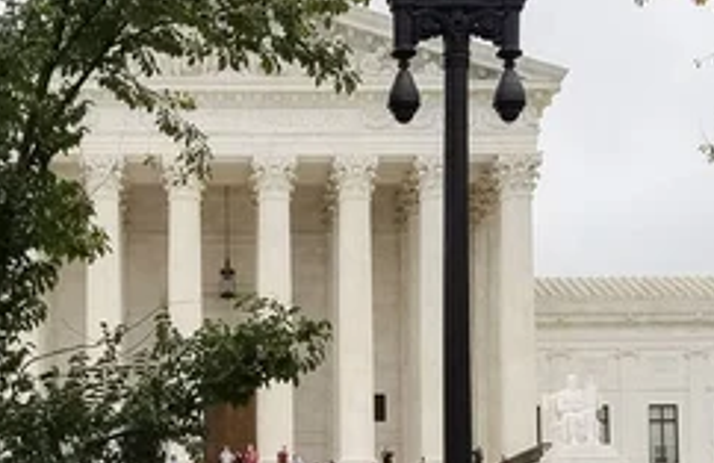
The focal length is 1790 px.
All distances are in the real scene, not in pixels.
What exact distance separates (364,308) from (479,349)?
4544mm

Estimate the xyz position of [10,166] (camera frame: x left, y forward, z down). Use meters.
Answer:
(2.33, 11.90, -0.44)

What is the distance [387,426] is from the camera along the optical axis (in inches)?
2557

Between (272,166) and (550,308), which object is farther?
(550,308)

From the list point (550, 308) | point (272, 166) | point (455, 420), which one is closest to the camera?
point (455, 420)

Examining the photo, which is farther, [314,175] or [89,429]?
[314,175]

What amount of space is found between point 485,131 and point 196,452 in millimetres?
46724

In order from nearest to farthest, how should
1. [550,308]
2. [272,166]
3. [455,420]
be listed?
[455,420], [272,166], [550,308]

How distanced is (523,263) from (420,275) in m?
3.63

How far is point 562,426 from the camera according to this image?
4956cm

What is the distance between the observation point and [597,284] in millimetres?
74900

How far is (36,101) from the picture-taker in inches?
461

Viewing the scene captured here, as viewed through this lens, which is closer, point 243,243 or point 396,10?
point 396,10

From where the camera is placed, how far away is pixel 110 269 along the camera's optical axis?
57.9 metres

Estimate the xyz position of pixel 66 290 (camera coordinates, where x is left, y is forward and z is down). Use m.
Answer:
(10.25, 62.54, 2.08)

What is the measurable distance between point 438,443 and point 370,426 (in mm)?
2369

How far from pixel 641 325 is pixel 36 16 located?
5994 cm

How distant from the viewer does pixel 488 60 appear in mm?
57807

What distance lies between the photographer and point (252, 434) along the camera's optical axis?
64.4 metres

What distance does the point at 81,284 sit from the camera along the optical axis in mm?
62578

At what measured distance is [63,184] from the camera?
42.0ft

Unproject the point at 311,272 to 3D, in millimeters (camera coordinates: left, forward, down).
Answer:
(1707, 66452, 1538)

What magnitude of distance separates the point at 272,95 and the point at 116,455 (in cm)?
4634
